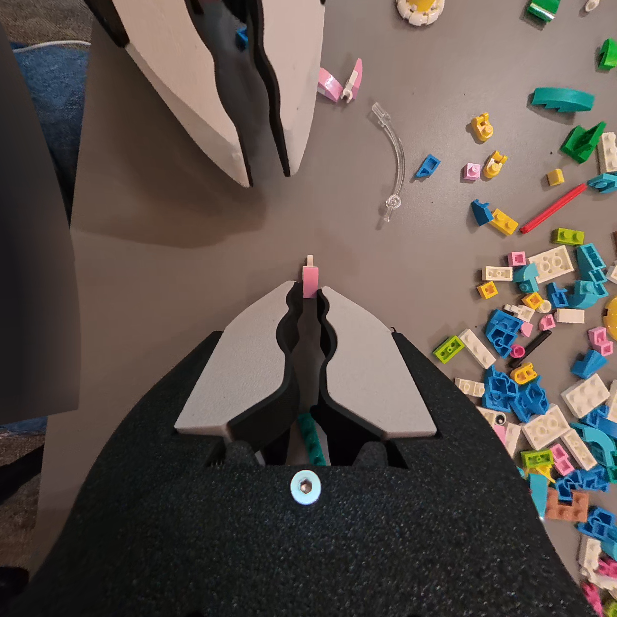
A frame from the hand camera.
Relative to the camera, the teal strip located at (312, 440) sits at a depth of 14.0 centimeters.
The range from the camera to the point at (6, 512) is 79.4 centimeters.
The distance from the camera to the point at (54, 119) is 24.1 centimeters.
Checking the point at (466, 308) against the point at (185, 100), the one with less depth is the point at (185, 100).
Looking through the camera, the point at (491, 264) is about 15.5 centimeters away.
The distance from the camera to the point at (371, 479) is 5.0 centimeters.
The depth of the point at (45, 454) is 13.6 centimeters.
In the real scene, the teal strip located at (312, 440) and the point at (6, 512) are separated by 126.3 centimeters, point to point.
